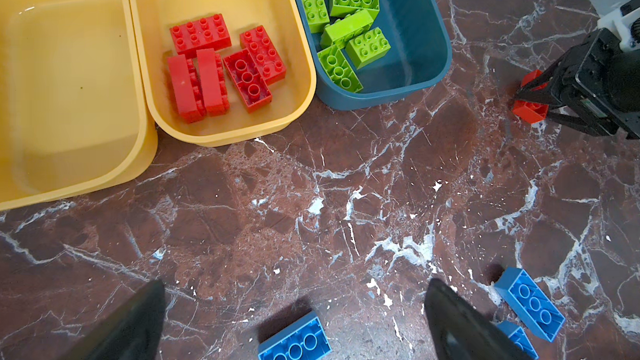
If the blue lego at (x=528, y=302) were pushed straight toward the side-lying red studded plastic brick at (x=255, y=42), which way would it move from the camera's view, left or right?
[1] left [2] right
Answer: [1] left
Pick the item nearer the photo's right edge: the blue lego at (x=528, y=302) or the side-lying red studded plastic brick at (x=255, y=42)?
[1] the blue lego [2] the side-lying red studded plastic brick
Answer: [1] the blue lego
